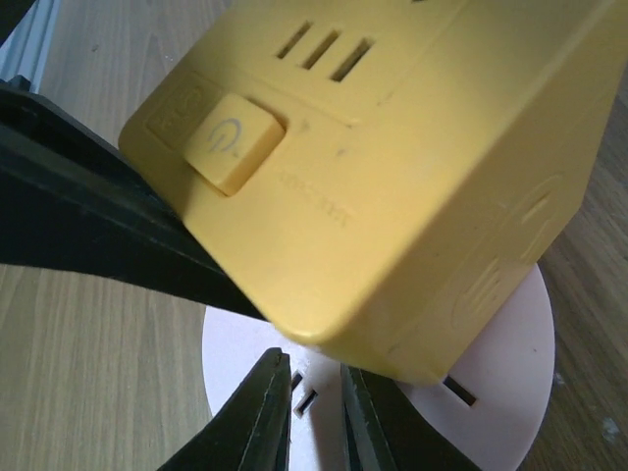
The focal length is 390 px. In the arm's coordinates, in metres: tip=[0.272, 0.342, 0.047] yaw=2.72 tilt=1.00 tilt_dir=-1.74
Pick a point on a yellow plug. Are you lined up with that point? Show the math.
Yellow plug: at (376, 161)
Where the gripper would land if lowered vertically: (317, 368)
Error right in the picture ≈ 0.031 m
Error up in the picture ≈ 0.011 m
Picture right, in the arm's axes = (cos(yaw), sin(yaw)) = (cos(2.72), sin(2.72)) = (-0.912, 0.409)
Picture up, in the arm's axes = (-sin(yaw), cos(yaw)) = (-0.409, -0.912)
Move = error right × picture right + error up × picture up = 0.031 × (-0.912, 0.409) + 0.011 × (-0.409, -0.912) = (-0.033, 0.003) m
New position = tip + move = (0.272, 0.342) + (-0.033, 0.003) = (0.239, 0.345) m
Distance to move = √((-0.033)² + 0.003²) = 0.033 m
Lined up (within 0.02 m)? 0.033 ≥ 0.02, so no
